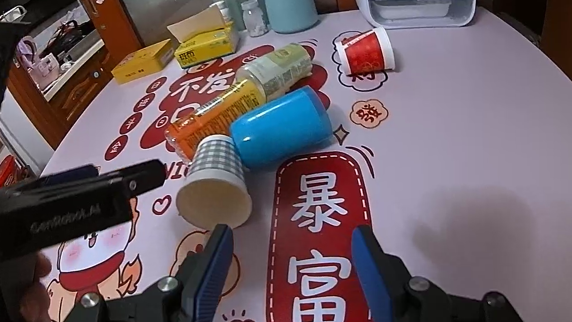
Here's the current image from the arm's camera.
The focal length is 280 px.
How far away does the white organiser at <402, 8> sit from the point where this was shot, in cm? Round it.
Approximately 46 cm.
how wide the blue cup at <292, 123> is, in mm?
Looks like 61 mm.
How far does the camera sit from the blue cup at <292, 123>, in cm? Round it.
28 cm.
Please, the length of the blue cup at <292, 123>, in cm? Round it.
About 10 cm.
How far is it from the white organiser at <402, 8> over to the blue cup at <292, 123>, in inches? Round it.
Roughly 15 in in a straight line.
